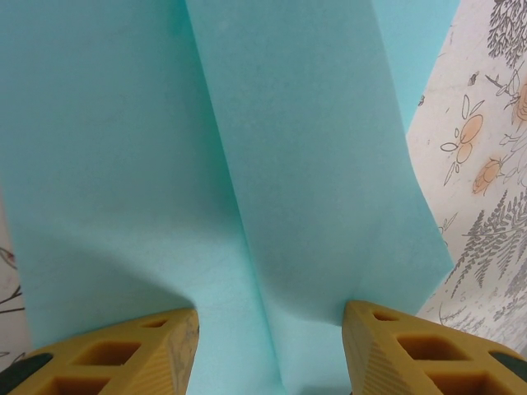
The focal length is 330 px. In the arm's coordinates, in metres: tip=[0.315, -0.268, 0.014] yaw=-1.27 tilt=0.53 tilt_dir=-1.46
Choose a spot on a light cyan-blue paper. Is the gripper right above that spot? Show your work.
Light cyan-blue paper: at (123, 203)
Going straight down, the gripper lands at: (255, 302)
Error right in the image ≈ -0.028 m
Error up in the image ≈ 0.043 m
Image right, in the arm's axes = (cos(yaw), sin(yaw)) = (cos(-1.27), sin(-1.27)) = (0.296, -0.955)
Image up, in the arm's axes = (-sin(yaw), cos(yaw)) = (0.955, 0.296)
Move = error right · image right + error up · image up = -0.028 · (0.296, -0.955) + 0.043 · (0.955, 0.296) = (0.033, 0.039) m
Target = tip + move = (0.315, -0.268) + (0.033, 0.039) = (0.348, -0.229) m
Distance to move = √(0.033² + 0.039²) = 0.051 m
Lined up (within 0.02 m)? 0.051 ≥ 0.02, so no
